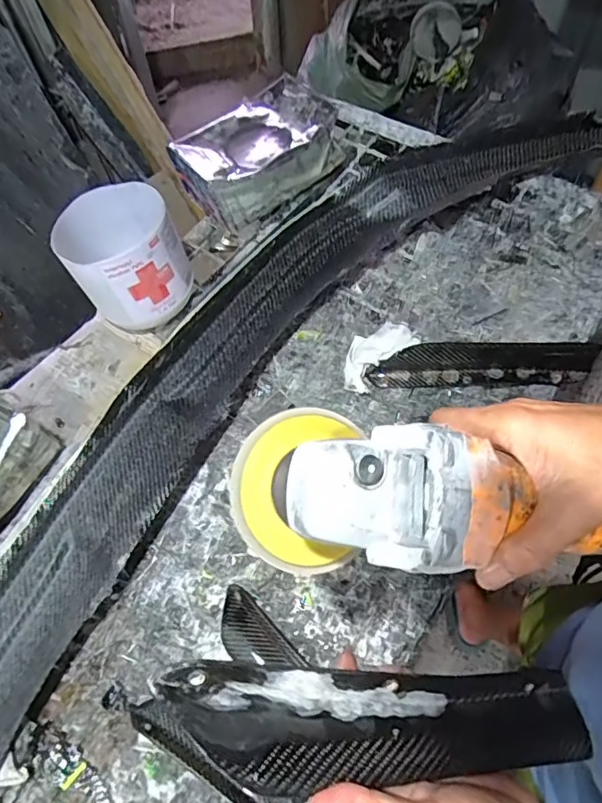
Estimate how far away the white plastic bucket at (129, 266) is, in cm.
72.7
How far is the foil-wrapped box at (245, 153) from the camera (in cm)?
83.4
